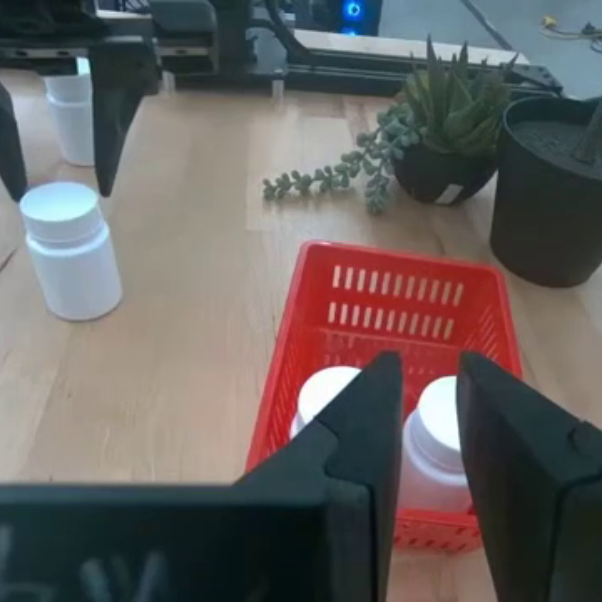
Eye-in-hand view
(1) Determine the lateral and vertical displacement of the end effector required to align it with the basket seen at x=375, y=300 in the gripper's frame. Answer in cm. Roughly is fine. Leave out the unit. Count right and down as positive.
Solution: [-1, 6]
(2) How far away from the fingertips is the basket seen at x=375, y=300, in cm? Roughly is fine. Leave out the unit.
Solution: 21
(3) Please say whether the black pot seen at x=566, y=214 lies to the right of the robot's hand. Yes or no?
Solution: yes
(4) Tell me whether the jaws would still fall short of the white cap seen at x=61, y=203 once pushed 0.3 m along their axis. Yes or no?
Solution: no
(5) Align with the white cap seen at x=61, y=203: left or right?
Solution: left
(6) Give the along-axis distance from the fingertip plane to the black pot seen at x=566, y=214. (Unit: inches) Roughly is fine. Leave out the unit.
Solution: 10
